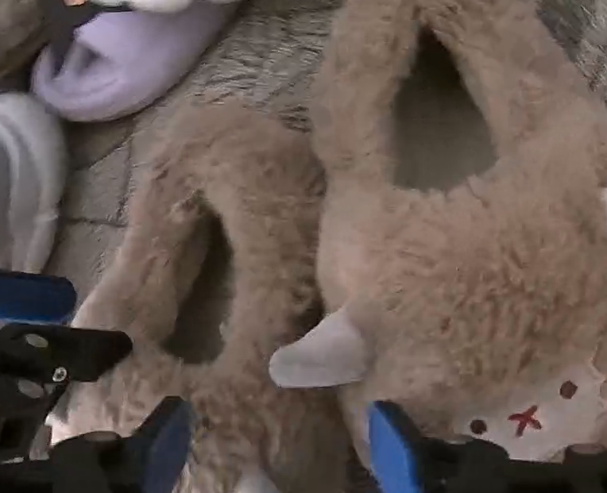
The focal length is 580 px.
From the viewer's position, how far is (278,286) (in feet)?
0.574

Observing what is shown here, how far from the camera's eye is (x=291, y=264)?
177mm

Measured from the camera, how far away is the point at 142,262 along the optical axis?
19.6 cm

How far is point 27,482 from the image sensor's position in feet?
0.254

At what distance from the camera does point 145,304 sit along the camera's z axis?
195 millimetres

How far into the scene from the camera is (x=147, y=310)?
19.5 cm
